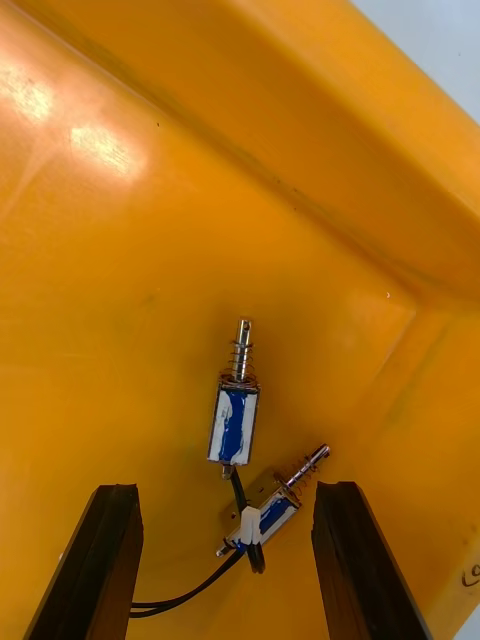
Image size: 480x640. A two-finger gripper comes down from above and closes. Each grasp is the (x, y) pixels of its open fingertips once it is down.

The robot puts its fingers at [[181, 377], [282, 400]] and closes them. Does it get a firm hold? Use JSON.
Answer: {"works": true}

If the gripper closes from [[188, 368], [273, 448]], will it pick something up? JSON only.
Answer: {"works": false, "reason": "blocked"}

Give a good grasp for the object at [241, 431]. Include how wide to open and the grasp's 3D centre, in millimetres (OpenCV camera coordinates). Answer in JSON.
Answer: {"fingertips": [[183, 380], [281, 393]], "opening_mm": 39, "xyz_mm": [2, 29, 149]}

